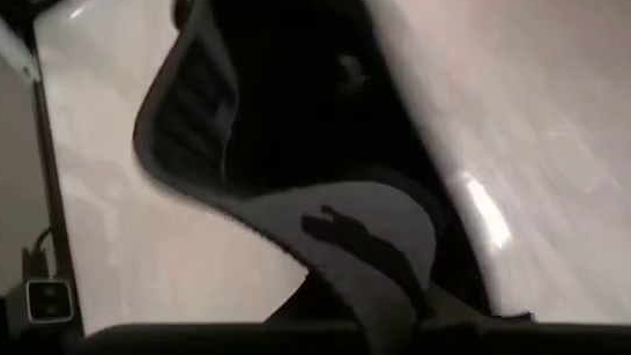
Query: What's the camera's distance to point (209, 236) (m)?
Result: It's 0.375m away.
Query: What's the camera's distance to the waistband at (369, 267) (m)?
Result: It's 0.081m away.
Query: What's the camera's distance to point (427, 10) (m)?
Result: It's 0.383m away.
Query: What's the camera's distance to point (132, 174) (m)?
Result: It's 0.424m away.
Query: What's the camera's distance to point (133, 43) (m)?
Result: It's 0.485m away.
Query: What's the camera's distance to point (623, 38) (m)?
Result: It's 0.322m away.
